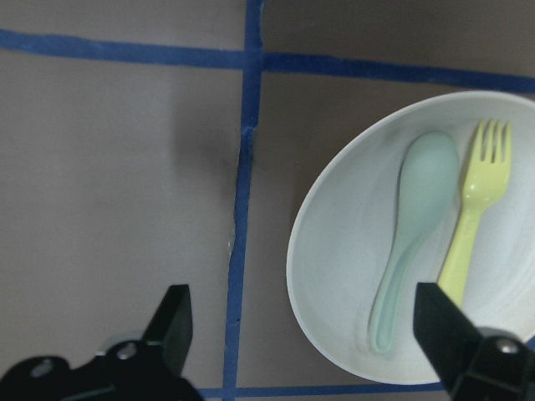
Prompt: If this photo were rotated 90 degrees counterclockwise, would the fork located at (489, 164) end up nearer the bottom or top?
Response: Top

Prompt: To move the fork located at (489, 164) away from the middle of the image, do I slide it right or left?
Response: Right

